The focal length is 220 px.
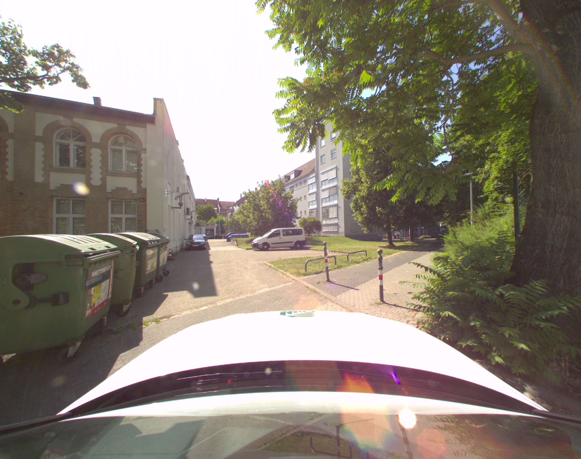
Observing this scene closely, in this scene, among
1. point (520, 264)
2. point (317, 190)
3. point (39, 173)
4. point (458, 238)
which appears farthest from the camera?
point (317, 190)

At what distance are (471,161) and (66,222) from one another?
53.4ft

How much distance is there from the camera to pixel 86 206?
10.8 meters

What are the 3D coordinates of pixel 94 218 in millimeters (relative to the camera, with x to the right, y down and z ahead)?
(-10026, -475, 10880)

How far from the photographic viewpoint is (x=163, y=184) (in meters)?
12.1

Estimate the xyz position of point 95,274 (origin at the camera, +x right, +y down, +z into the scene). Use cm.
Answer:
(-251, 57, 274)

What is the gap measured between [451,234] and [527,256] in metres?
2.23

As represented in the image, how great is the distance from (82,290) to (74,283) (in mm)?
113

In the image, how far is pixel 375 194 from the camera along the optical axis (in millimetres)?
18200

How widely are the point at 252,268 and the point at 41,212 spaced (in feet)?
34.7

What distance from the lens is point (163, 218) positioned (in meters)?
11.9

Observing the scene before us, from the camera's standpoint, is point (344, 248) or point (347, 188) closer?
point (344, 248)

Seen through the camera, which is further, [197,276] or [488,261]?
[197,276]

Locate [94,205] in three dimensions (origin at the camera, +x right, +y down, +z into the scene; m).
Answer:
(-10.03, -1.13, 10.91)

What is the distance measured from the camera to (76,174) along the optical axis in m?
10.7

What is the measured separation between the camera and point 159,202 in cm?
1187

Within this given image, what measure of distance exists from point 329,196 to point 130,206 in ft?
97.6

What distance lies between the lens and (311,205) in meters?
42.5

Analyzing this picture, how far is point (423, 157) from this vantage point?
355 cm

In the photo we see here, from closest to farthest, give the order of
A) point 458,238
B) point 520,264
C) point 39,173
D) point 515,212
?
point 520,264
point 458,238
point 39,173
point 515,212

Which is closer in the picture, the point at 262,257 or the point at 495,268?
the point at 495,268

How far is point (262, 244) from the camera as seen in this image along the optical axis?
18.8m

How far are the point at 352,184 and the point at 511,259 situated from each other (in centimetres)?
1808
